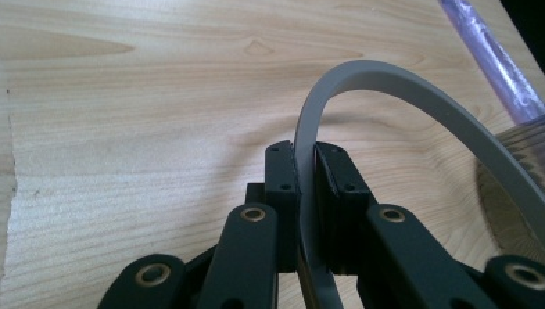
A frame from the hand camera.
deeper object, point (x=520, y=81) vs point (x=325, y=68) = point (x=520, y=81)
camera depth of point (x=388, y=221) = 2.7 inches
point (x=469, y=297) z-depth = 1.9 inches
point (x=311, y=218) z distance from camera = 3.6 inches
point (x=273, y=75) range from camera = 7.3 inches
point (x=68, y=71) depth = 5.0 inches
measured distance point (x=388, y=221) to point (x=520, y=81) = 18.1 inches
